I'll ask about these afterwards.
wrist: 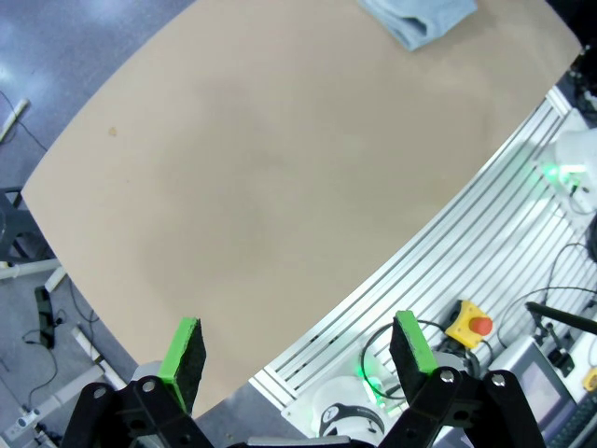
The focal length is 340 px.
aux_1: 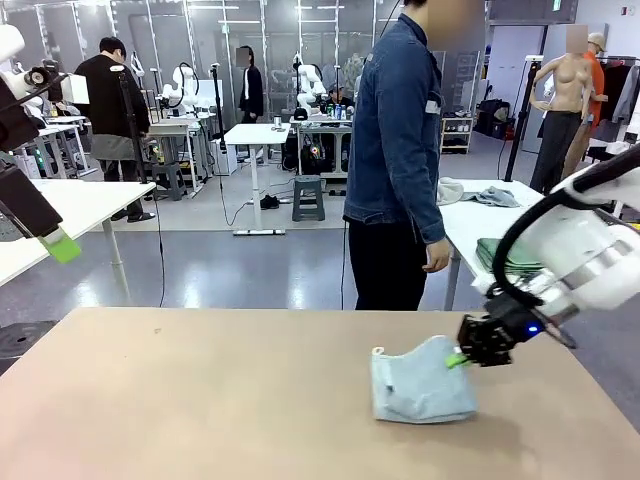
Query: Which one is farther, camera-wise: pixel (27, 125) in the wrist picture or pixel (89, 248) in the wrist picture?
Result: pixel (27, 125) in the wrist picture
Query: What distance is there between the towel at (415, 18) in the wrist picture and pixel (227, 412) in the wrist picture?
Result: about 1668 mm
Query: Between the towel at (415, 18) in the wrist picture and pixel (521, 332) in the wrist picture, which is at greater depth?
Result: pixel (521, 332) in the wrist picture
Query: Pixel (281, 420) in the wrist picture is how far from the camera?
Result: about 1445 mm
